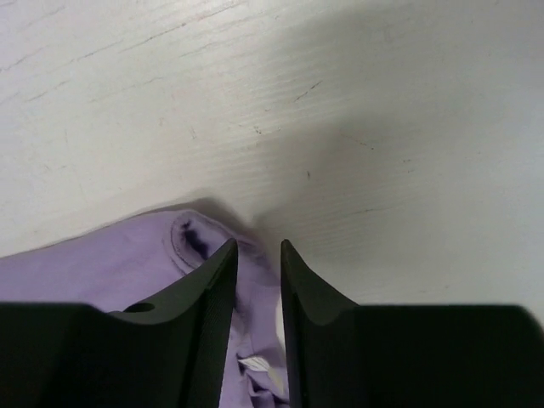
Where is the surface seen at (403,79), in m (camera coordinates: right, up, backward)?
(0.048, 0.047, -0.121)

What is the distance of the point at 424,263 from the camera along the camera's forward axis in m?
0.166

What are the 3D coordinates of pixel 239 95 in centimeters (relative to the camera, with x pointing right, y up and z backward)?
(-1.3, 4.5, -13.2)

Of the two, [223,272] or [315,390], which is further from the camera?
[223,272]

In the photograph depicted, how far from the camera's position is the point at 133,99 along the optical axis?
0.455ft

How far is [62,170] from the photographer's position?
0.538 feet

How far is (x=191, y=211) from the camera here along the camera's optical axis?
162mm

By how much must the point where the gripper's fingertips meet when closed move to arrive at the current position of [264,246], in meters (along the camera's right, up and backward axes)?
(0.002, -0.003, -0.024)

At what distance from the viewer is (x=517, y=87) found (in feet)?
0.383

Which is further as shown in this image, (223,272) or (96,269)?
(96,269)

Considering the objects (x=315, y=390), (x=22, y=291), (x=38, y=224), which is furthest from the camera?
(x=22, y=291)

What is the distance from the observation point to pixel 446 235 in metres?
0.156

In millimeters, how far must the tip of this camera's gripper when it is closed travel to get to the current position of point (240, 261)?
28

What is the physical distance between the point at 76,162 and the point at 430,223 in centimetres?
17.1

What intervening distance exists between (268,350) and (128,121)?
15.5cm

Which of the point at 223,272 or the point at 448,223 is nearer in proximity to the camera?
the point at 223,272

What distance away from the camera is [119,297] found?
20.3 centimetres

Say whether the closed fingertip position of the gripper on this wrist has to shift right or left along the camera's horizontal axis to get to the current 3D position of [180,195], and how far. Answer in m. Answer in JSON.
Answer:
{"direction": "left", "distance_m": 0.039}

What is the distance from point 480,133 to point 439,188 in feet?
0.088

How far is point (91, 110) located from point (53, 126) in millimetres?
23

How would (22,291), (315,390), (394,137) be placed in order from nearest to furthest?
1. (315,390)
2. (394,137)
3. (22,291)

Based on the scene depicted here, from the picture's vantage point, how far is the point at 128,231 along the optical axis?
6.95 inches

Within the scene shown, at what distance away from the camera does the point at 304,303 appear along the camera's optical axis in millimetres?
79

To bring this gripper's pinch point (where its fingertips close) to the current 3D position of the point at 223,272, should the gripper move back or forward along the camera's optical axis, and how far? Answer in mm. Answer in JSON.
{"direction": "back", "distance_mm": 39}

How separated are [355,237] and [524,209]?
7.3cm

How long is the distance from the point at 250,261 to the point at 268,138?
6.7cm

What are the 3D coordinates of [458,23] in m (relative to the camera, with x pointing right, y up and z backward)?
(0.062, 0.062, -0.109)
